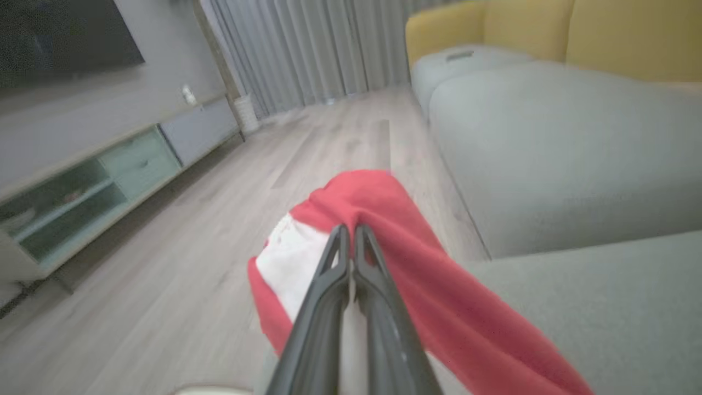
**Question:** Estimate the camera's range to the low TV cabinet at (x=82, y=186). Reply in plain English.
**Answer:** Relative to the camera, the low TV cabinet at (x=82, y=186) sits at a depth of 1393 millimeters.

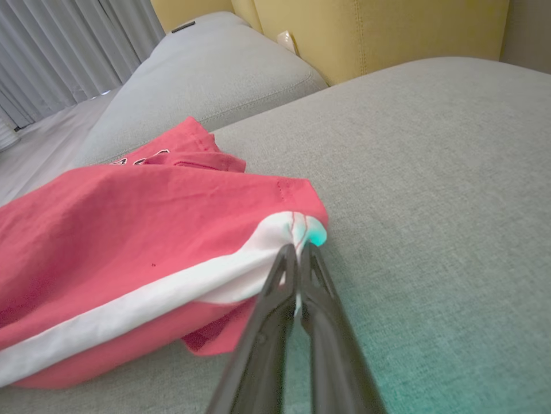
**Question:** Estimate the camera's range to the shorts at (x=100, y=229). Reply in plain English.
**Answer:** Relative to the camera, the shorts at (x=100, y=229) sits at a depth of 162 millimeters.

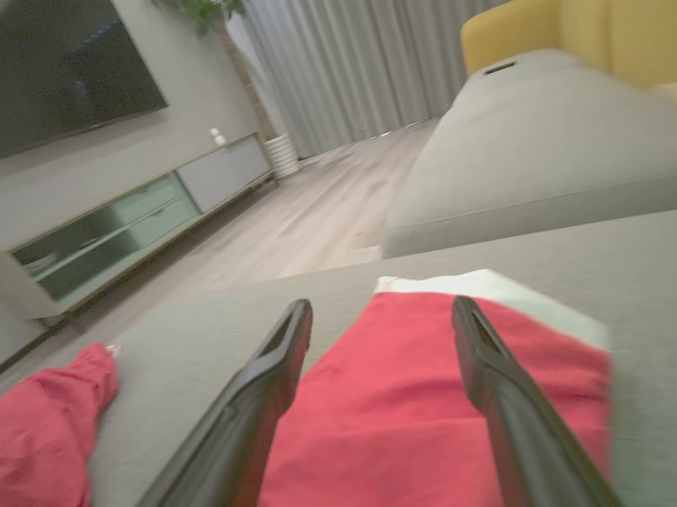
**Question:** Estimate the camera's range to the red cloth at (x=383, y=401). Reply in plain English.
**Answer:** Relative to the camera, the red cloth at (x=383, y=401) sits at a depth of 163 millimeters.

